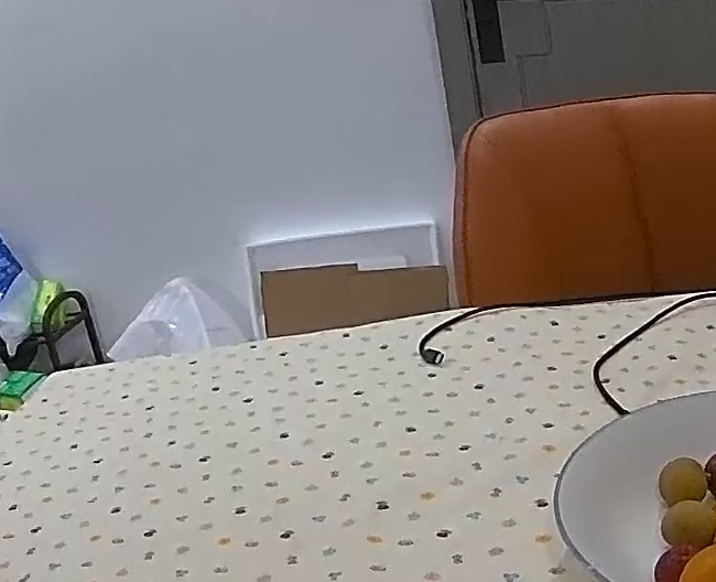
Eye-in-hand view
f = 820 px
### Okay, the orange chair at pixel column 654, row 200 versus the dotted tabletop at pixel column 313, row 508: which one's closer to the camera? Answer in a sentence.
Of the orange chair at pixel column 654, row 200 and the dotted tabletop at pixel column 313, row 508, nearest the camera position is the dotted tabletop.

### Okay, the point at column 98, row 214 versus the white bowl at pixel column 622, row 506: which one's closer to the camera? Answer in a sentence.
Of the point at column 98, row 214 and the white bowl at pixel column 622, row 506, nearest the camera position is the white bowl at pixel column 622, row 506.

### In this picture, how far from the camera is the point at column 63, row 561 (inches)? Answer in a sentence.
Seen from the camera, the point at column 63, row 561 lies at a depth of 17.6 inches.

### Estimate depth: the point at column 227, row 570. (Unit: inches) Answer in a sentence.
The point at column 227, row 570 appears at a camera distance of 16.3 inches.

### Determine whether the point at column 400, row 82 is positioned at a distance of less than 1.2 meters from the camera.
no

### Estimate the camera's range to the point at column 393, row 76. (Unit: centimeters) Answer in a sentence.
From where the picture was taken, the point at column 393, row 76 is about 182.2 centimeters away.

